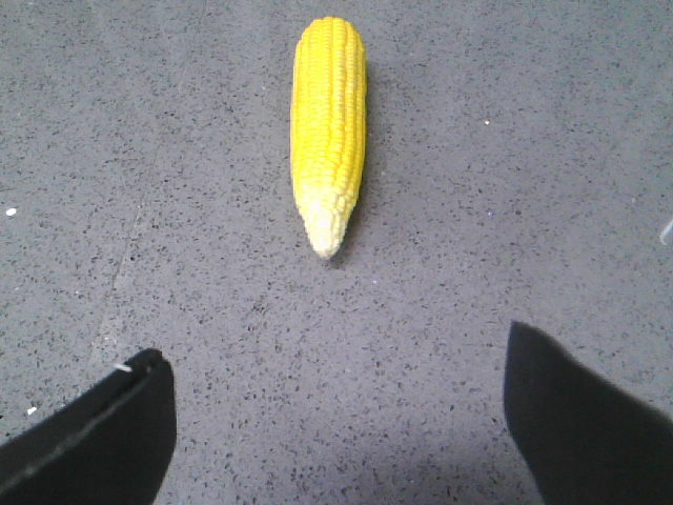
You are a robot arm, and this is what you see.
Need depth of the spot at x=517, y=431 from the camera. 113 mm
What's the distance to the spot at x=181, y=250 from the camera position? 308 mm
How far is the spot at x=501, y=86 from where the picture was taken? 390 mm
